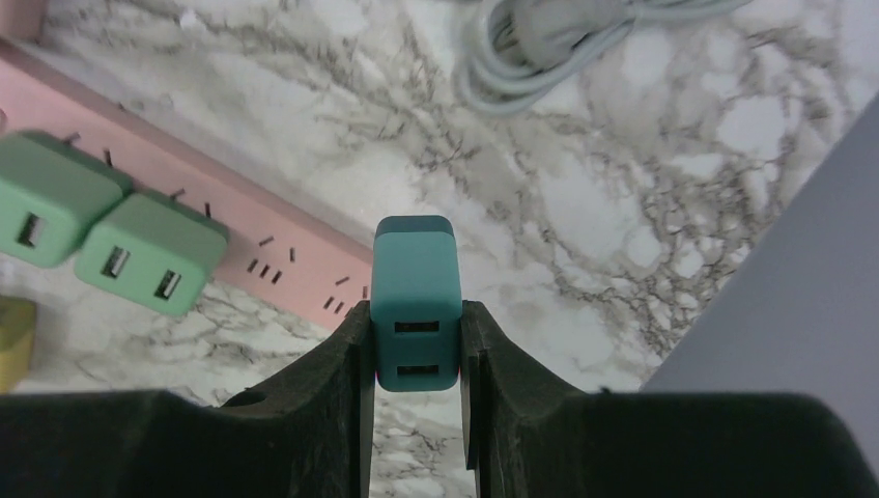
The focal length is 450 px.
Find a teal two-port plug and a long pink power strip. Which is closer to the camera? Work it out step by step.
Teal two-port plug: pixel (415, 281), depth ~ 12.9 cm
Long pink power strip: pixel (290, 260), depth ~ 21.9 cm
Compare the depths: 12.9 < 21.9
Closer to the camera: teal two-port plug
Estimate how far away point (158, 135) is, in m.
0.199
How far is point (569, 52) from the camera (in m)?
0.208
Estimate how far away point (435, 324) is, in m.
0.129
